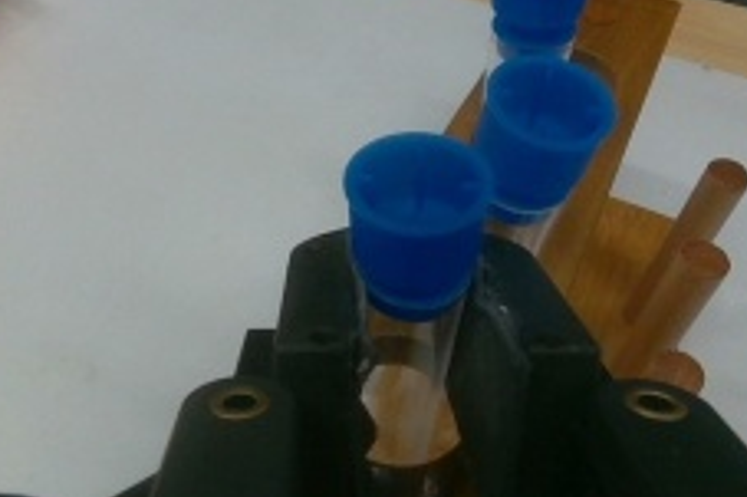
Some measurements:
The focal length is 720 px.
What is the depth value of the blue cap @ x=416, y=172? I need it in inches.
Roughly 3.1 in.
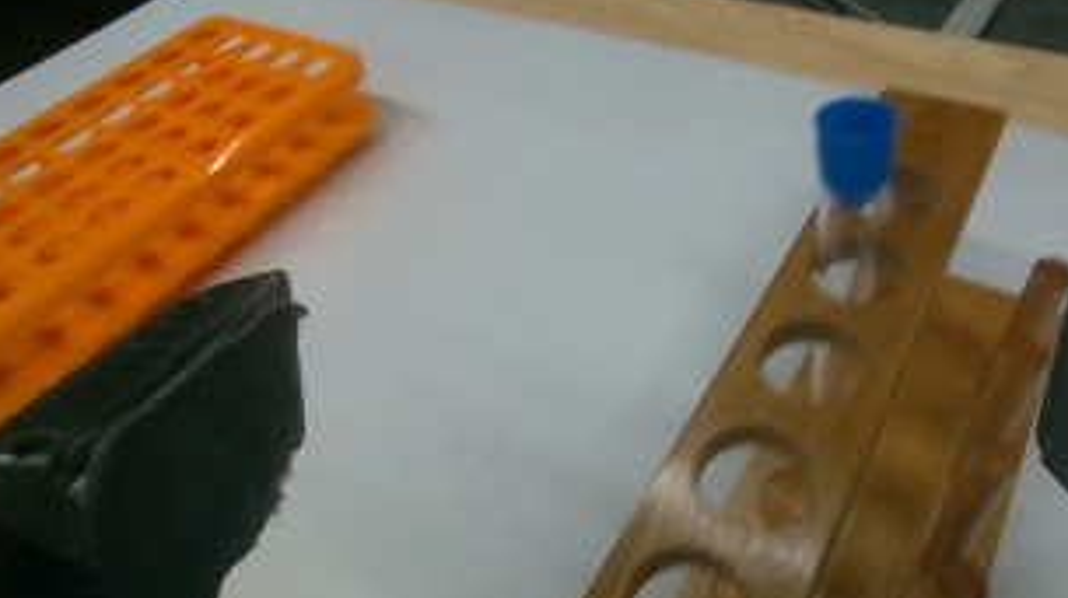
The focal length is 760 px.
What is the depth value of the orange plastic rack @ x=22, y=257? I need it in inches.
Roughly 11.3 in.
